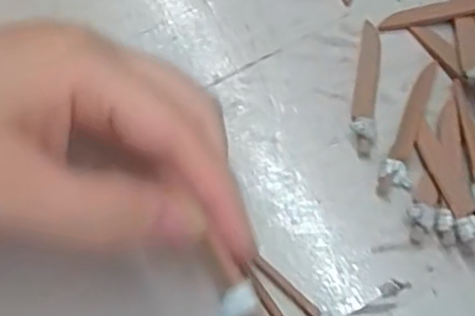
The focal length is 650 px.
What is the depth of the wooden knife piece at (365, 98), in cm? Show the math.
Endpoints: (370, 22), (361, 156)
True size ≈ 5.5 cm
Size in pixels = √((370 − 361)² + (156 − 22)²) = 134 px
Distance from the camera = focal length × true size / size in pixels = 650 × 5.5 / 134 = 26.7 cm
